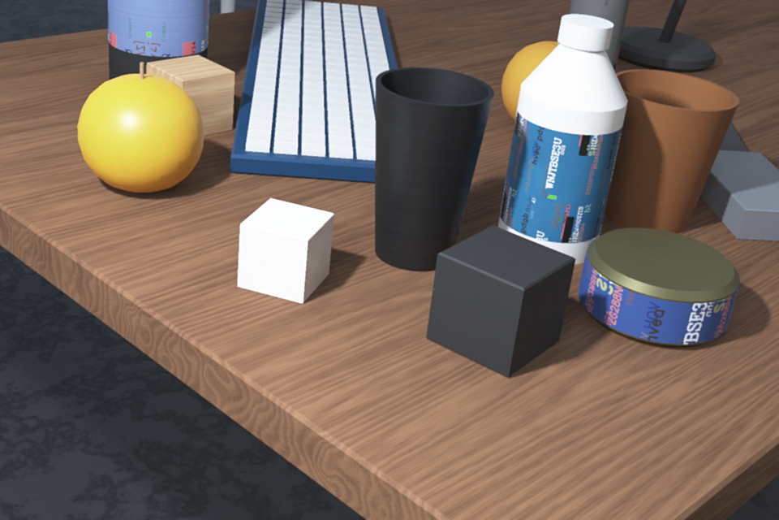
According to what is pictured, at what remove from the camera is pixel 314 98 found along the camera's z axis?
847mm

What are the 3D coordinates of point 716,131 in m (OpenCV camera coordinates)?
(0.206, -0.081, 0.687)

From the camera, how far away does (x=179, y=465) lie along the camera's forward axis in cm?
141.5

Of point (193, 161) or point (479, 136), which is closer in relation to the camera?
point (479, 136)

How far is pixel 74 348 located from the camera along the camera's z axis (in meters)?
1.633

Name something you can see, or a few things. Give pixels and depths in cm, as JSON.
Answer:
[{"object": "block", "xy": [499, 299], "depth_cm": 53.4}, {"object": "can", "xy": [658, 287], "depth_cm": 57.6}]

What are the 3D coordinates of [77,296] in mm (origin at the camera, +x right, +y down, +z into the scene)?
(-177, 21, 621)

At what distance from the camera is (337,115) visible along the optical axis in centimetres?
81.5

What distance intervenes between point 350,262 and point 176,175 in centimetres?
12.8

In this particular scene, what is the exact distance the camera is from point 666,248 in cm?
62.1

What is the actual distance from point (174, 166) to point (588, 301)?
0.866 feet

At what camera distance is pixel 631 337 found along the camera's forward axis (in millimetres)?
590

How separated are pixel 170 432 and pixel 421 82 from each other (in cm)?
95.1

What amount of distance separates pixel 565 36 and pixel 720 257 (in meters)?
0.154

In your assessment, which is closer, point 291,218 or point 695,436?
point 695,436

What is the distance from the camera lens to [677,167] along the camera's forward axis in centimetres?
69.4

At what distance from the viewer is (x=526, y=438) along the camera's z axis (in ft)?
1.647

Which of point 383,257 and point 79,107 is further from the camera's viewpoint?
point 79,107
